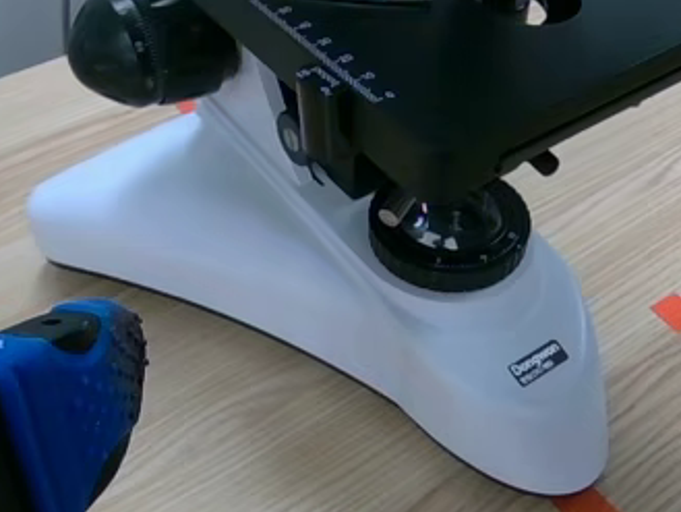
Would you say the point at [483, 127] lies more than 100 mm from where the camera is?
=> yep
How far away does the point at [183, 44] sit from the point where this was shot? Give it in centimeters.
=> 32.7 cm
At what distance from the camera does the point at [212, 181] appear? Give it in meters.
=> 0.376 m
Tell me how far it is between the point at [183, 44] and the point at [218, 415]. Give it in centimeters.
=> 15.5 cm
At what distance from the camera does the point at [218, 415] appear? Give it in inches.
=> 14.2 in
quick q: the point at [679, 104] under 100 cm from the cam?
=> yep
